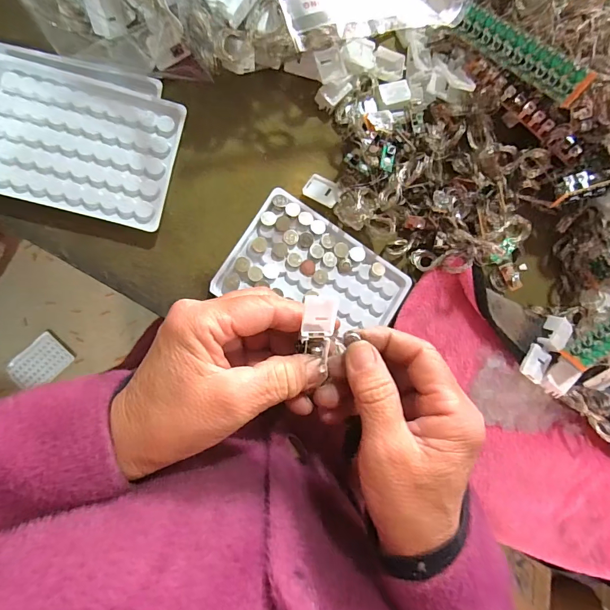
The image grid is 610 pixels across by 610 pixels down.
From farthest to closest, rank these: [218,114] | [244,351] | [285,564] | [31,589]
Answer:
[218,114], [244,351], [285,564], [31,589]

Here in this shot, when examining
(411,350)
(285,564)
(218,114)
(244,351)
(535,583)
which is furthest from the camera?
(535,583)

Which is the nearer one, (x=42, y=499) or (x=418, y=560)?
(x=42, y=499)

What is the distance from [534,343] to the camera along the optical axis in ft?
1.054

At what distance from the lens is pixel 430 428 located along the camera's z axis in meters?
0.215

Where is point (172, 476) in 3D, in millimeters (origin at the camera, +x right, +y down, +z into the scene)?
(-72, 94, 214)

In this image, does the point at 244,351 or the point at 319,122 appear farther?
the point at 319,122

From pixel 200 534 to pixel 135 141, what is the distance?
0.252 meters

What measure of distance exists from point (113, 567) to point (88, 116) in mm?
272

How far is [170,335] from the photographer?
0.199m

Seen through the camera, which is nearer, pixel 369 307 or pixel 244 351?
pixel 244 351

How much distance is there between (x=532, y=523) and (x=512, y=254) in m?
0.221

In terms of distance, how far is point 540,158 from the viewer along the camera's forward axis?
0.306 m

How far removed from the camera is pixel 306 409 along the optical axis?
24.5 cm

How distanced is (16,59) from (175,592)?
34.0cm

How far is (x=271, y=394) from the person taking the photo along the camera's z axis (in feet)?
0.686

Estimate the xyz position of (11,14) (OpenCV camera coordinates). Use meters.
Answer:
(-0.210, -0.208, 0.282)

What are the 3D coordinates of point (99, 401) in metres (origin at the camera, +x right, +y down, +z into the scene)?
(-0.104, 0.049, 0.200)

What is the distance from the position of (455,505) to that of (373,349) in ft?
0.301

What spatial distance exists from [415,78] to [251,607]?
1.176ft

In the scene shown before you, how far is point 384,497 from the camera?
202 millimetres

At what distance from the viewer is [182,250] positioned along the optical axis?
0.288 metres

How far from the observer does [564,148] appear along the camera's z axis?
30.9cm
